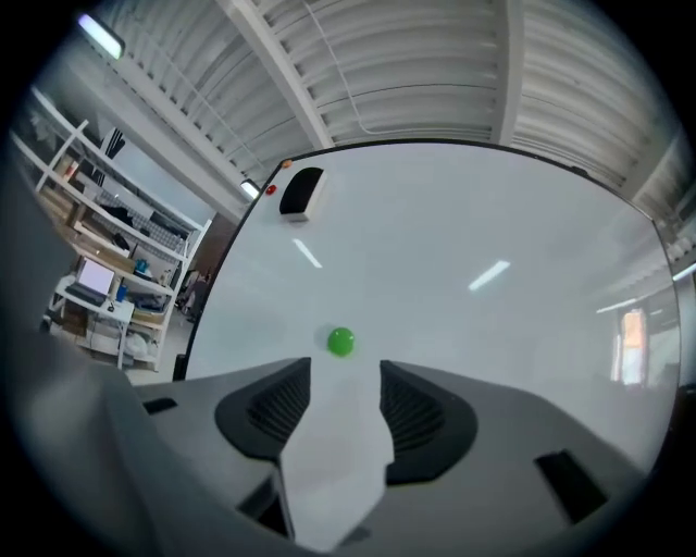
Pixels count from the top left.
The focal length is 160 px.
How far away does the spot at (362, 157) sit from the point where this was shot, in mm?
Around 304mm.
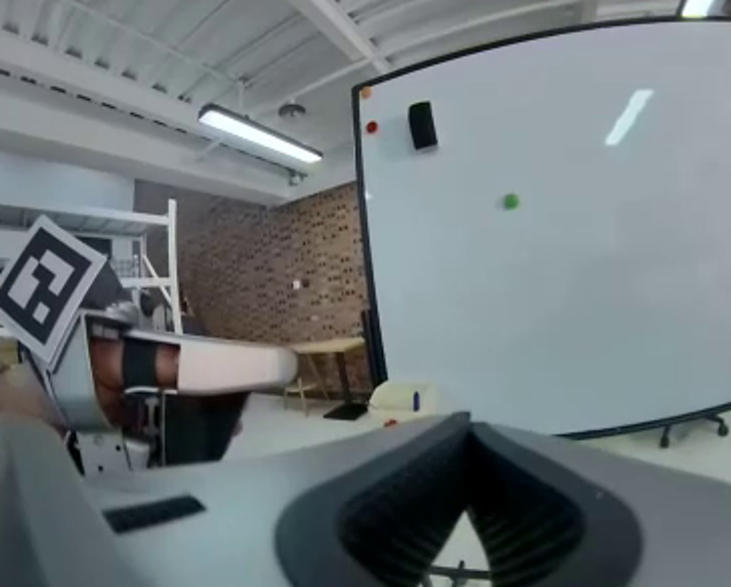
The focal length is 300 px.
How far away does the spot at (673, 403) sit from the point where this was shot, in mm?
Around 387mm.
